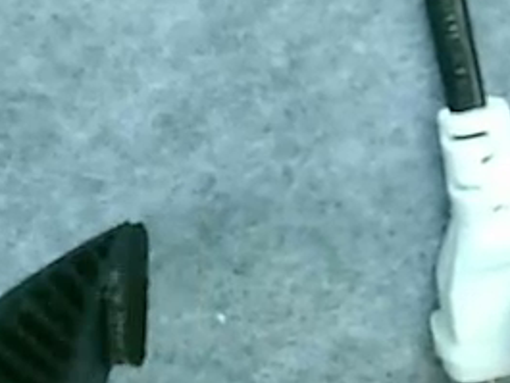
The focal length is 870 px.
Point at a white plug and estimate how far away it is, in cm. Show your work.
Position in the image: (491, 258)
Opposite edges: (499, 377), (507, 102)
Apparent size = √((507 - 499)² + (377 - 102)²) = 275 px
Actual size ≈ 4.0 cm
Depth = focal length · actual size / apparent size = 870 · 4.0 / 275 = 12.7 cm
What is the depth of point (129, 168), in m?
0.130
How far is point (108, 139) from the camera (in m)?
0.128
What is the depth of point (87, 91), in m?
0.125
